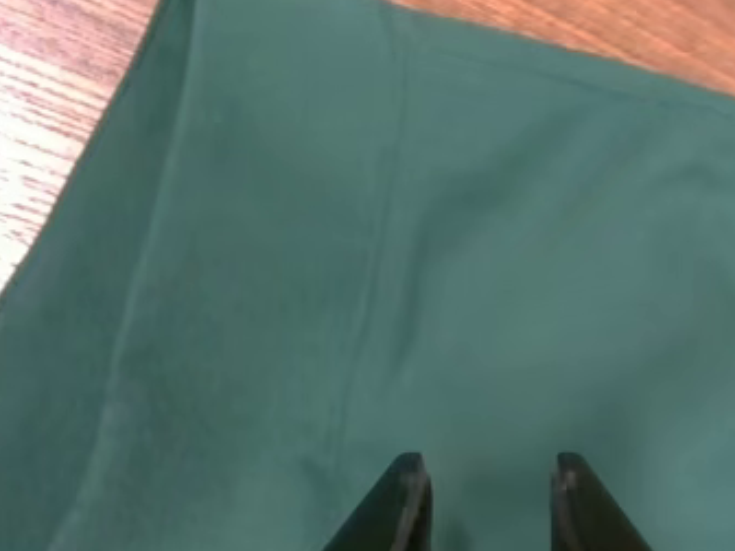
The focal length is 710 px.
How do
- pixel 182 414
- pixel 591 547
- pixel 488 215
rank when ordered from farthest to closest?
1. pixel 488 215
2. pixel 182 414
3. pixel 591 547

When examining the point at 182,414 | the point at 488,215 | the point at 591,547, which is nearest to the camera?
the point at 591,547

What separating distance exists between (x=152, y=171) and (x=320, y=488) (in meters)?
0.07

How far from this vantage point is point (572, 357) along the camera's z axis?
0.518 ft

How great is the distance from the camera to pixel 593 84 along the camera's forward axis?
179 mm

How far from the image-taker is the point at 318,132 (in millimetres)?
155

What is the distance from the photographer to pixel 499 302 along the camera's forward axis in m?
0.16

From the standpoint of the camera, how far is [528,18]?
7.17 inches

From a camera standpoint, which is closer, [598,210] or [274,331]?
[274,331]

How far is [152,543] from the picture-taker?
5.36 inches

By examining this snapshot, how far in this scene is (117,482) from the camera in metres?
0.14

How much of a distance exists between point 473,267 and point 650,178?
0.06m

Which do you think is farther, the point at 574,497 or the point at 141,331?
the point at 141,331

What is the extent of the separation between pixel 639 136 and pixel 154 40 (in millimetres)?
118

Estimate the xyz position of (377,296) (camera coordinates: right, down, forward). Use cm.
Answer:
(0.3, 0.4, 15.3)

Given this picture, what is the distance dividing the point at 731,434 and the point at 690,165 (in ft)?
0.23

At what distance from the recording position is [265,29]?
0.523 ft

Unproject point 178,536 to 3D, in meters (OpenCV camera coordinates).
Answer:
(-0.033, 0.046, 0.137)

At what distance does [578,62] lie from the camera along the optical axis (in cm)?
18.1

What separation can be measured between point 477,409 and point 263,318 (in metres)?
0.05

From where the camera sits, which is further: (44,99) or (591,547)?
(44,99)

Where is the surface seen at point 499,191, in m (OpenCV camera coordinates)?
(0.031, -0.020, 0.163)

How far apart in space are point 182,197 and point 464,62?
0.07m
